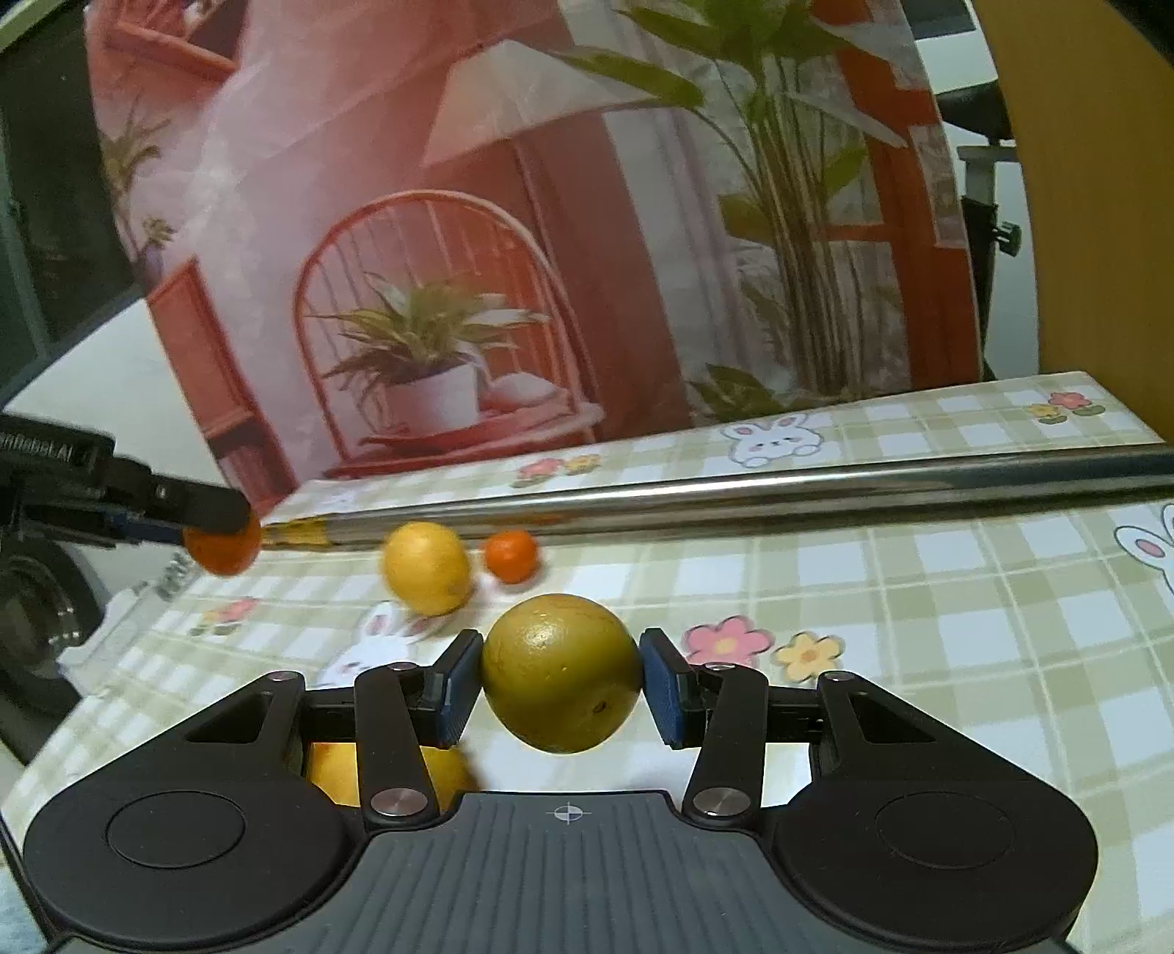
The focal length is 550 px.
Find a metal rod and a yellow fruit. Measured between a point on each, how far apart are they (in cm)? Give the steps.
Metal rod: at (853, 492), depth ≈ 26.9 cm
Yellow fruit: at (560, 664), depth ≈ 12.2 cm
Difference in the image plane ≈ 16.5 cm
Depth difference = 26.9 - 12.2 = 14.7 cm
Total distance = sqrt(difference in the image plane^2 + depth difference^2) = sqrt(16.5^2 + 14.7^2) = 22.1 cm
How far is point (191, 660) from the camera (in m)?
0.376
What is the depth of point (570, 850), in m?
0.051
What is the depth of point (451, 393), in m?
0.726
